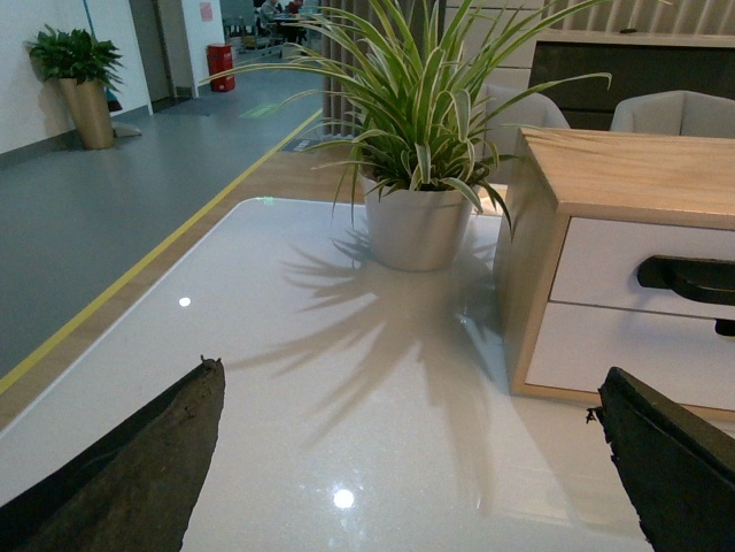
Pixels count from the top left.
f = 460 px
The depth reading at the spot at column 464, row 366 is 20 inches.
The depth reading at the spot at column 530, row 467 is 15 inches.
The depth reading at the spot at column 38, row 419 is 17 inches.
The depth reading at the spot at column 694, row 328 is 15 inches.
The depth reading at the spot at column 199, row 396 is 3 inches.
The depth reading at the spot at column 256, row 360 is 20 inches.
